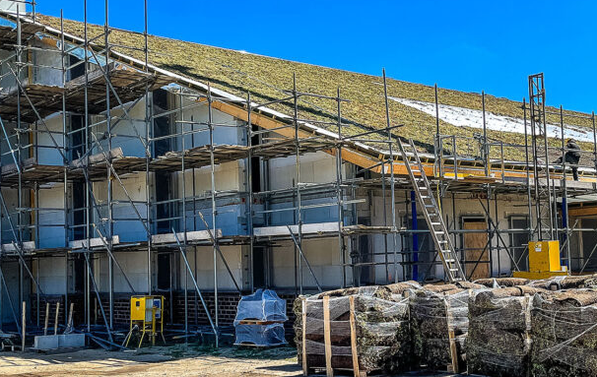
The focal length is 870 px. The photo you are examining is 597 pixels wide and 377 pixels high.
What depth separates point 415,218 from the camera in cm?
1750

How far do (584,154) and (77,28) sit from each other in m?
15.0

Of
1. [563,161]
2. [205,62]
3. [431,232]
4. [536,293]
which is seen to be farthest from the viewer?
[205,62]

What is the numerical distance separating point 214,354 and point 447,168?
6.00 meters

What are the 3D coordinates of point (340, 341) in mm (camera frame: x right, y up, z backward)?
(619, -2240, -12928)

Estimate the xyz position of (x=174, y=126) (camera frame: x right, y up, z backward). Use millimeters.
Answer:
(-2978, 1504, -21284)

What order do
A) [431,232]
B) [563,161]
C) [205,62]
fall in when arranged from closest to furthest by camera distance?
[431,232], [563,161], [205,62]

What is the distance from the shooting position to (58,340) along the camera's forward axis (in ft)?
64.5

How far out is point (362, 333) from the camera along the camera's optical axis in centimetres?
1271

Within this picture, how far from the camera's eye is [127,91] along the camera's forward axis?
21.3m

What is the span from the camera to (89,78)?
68.1ft

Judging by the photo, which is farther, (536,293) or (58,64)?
(58,64)

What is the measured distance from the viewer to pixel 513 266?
20.3 meters

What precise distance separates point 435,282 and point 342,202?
2.83m

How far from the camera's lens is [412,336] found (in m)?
13.1

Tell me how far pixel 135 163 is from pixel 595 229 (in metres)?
10.8

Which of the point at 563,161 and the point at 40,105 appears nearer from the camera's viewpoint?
the point at 563,161

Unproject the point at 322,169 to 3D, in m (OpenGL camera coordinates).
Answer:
(0.51, 0.39, -18.34)

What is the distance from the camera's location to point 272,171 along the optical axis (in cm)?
1971

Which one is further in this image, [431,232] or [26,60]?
[26,60]

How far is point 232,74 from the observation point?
22612 millimetres

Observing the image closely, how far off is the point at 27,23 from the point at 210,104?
7.95m

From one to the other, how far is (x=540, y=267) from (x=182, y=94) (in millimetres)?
8504
